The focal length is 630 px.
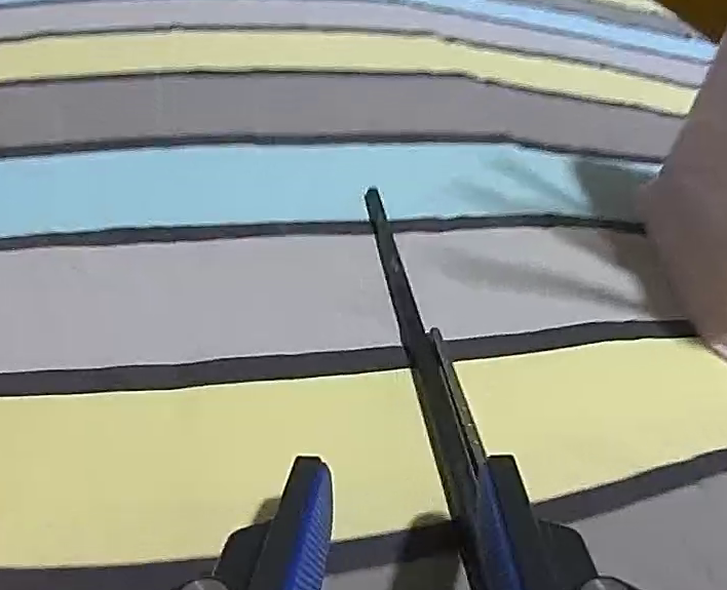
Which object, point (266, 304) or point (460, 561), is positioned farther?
point (266, 304)

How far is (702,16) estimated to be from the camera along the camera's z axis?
1456mm

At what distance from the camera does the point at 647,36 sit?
1.439 ft

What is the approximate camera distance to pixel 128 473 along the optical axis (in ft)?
0.434

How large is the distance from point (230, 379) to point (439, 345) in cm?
5.8

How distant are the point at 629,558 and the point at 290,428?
0.090m

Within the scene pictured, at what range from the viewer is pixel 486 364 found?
6.76 inches

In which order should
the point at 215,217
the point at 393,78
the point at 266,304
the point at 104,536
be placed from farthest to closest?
the point at 393,78
the point at 215,217
the point at 266,304
the point at 104,536

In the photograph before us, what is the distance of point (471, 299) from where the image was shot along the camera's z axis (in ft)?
0.620

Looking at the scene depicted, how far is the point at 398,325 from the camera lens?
0.579 ft

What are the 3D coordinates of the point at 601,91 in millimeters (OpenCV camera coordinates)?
(133, -116, 326)

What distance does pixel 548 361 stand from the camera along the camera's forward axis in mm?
176

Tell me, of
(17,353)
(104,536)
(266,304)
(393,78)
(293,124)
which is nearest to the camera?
(104,536)

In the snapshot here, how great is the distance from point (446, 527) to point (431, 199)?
120 millimetres

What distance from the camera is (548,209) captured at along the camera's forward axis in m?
0.229

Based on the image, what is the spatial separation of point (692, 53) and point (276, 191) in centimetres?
41.3

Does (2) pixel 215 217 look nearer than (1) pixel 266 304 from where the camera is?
No

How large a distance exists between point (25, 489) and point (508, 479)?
105 millimetres

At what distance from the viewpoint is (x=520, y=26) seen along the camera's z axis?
37.6 centimetres

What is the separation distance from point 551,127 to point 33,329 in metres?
0.232

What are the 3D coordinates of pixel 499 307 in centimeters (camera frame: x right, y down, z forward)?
(4.1, 0.4, 18.8)

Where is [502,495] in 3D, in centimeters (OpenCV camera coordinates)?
(2.3, 3.3, 9.9)

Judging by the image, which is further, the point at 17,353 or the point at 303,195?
the point at 303,195
